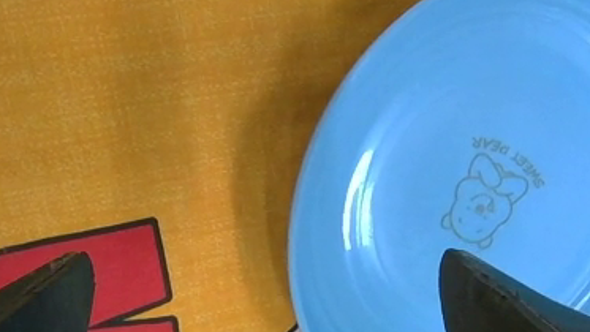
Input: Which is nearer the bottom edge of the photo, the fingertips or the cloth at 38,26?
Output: the fingertips
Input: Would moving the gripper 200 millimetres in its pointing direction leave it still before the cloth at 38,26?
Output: no
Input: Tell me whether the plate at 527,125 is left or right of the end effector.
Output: right
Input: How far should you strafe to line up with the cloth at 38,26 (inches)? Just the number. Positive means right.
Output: -3
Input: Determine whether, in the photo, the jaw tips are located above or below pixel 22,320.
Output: above
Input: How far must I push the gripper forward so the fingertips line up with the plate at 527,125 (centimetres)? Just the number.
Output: 11
